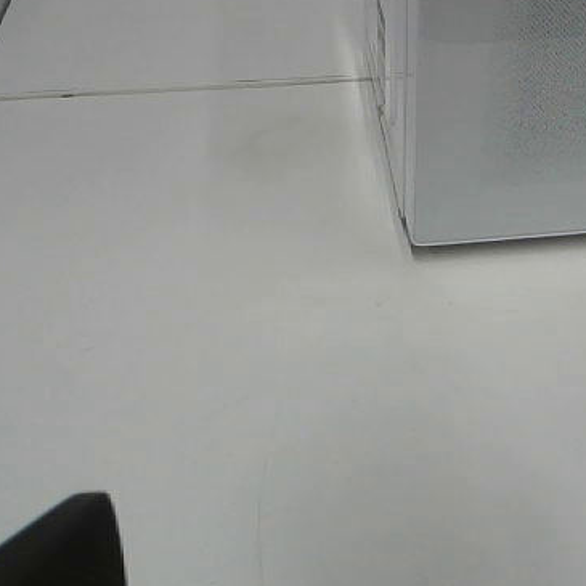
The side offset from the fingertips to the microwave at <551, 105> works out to 9.3 centimetres right.
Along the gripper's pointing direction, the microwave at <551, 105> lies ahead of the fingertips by 37.5 centimetres.
